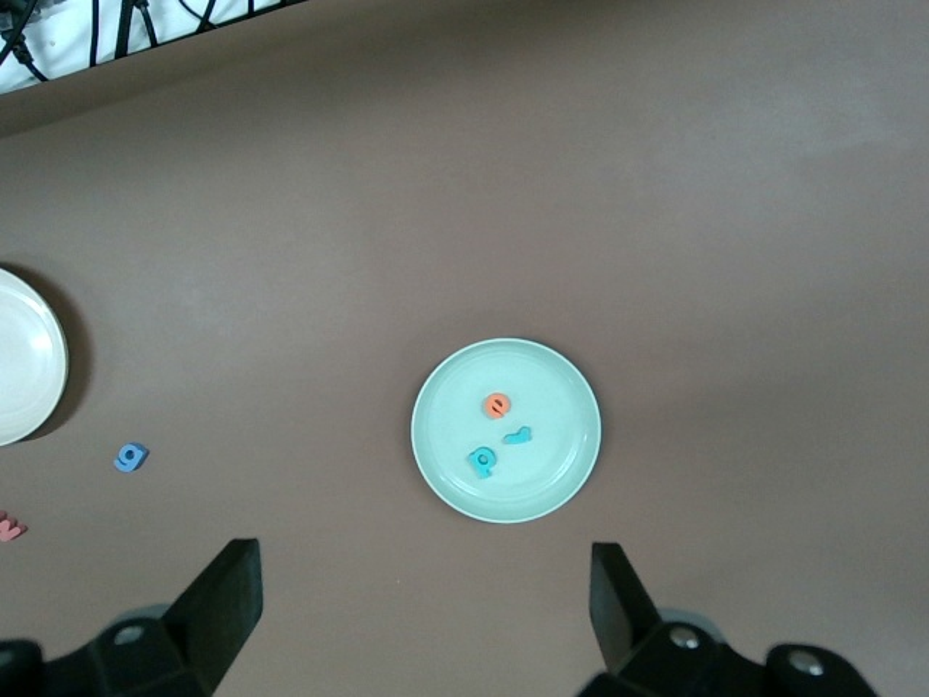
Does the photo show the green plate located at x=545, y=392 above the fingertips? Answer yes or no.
yes
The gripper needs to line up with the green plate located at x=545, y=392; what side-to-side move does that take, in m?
0.097 right
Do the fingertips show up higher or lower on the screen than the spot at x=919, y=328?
lower
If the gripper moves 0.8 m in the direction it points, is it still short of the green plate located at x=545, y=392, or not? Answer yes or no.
no
